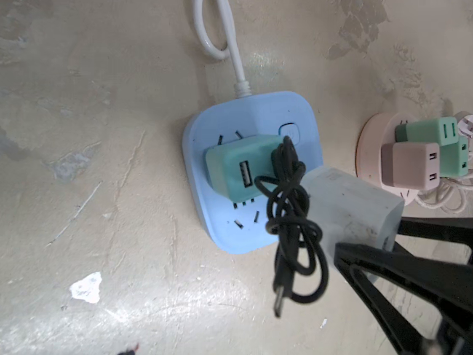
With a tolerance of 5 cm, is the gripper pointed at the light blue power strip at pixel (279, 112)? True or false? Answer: True.
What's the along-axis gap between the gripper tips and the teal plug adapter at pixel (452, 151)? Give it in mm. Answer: 229
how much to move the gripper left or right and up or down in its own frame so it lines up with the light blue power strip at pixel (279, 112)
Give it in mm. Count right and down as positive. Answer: (7, -27)
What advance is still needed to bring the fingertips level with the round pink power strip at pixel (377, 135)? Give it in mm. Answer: 231
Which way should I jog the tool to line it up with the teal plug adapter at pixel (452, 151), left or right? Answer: right
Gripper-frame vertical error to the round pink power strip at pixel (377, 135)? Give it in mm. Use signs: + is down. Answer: 21
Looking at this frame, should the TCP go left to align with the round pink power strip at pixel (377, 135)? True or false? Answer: False.
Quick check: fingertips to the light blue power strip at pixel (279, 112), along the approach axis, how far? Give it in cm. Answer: 14.8
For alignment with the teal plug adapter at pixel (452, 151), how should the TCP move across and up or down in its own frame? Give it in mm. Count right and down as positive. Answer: (206, 37)
